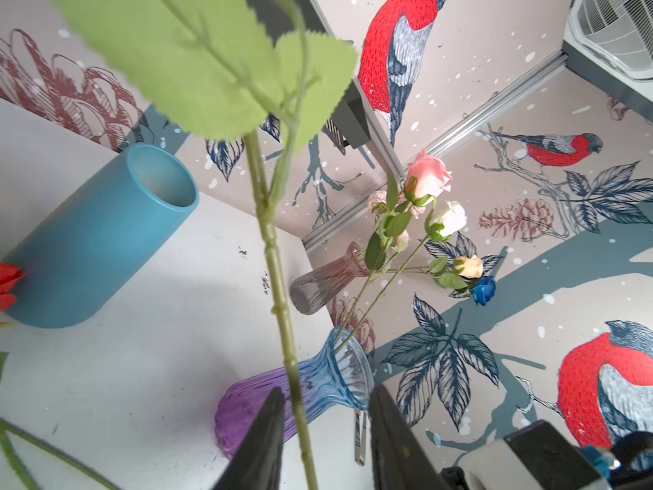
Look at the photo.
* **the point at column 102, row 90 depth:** 44.5 centimetres
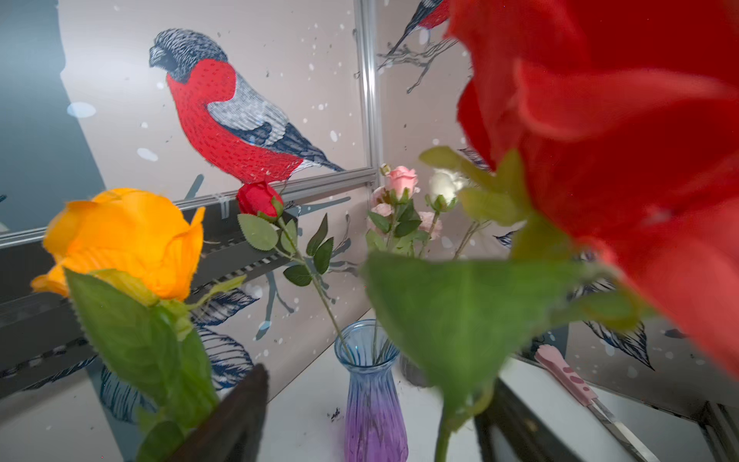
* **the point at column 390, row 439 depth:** 39.9 centimetres
